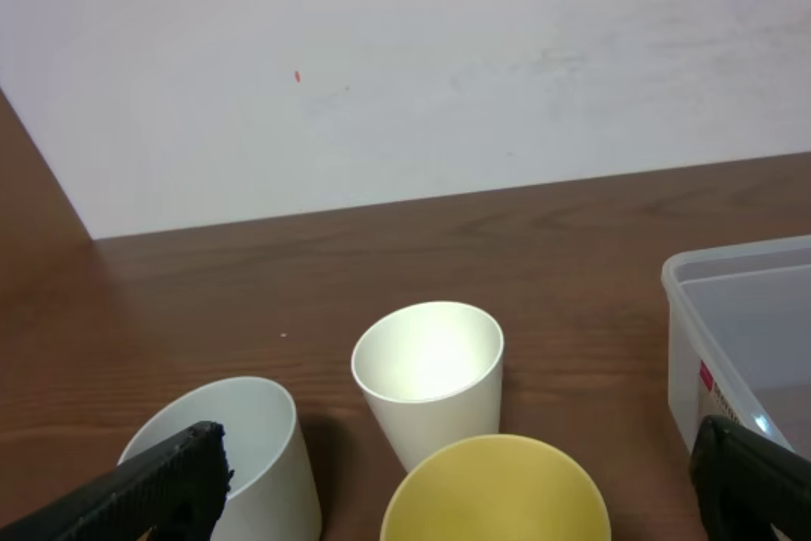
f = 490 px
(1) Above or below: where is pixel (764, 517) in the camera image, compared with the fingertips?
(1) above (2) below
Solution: 2
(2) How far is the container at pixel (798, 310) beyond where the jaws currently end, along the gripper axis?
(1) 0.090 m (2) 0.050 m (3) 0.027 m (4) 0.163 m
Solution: 4
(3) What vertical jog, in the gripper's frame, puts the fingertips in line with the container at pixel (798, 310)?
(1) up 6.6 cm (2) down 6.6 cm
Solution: 2
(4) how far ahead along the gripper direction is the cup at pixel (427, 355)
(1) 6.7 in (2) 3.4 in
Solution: 1
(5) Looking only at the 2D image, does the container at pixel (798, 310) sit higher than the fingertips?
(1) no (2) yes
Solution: 2
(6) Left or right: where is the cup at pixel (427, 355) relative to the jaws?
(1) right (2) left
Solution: 2
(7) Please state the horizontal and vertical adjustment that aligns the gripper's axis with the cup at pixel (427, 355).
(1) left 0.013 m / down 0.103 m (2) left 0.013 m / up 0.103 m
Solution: 1
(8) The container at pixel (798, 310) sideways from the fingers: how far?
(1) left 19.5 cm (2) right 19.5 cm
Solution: 2
